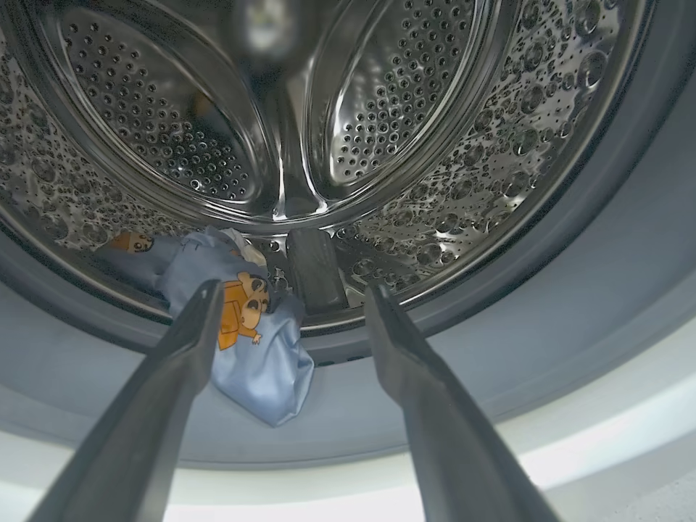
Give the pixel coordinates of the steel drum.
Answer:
(278, 109)

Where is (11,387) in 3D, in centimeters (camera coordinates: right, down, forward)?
(-15.2, 5.8, 14.1)

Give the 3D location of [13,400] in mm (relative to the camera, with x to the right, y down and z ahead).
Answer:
(-150, 63, 140)

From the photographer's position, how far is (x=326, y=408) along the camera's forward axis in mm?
223

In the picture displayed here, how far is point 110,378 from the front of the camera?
0.186 metres

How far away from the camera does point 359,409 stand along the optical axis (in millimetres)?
217

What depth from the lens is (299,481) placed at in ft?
0.683

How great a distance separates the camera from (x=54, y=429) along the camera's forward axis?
15.2 cm

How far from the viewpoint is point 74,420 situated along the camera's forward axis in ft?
0.528

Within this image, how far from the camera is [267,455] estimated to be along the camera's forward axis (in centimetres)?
20.1

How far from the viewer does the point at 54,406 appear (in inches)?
6.15
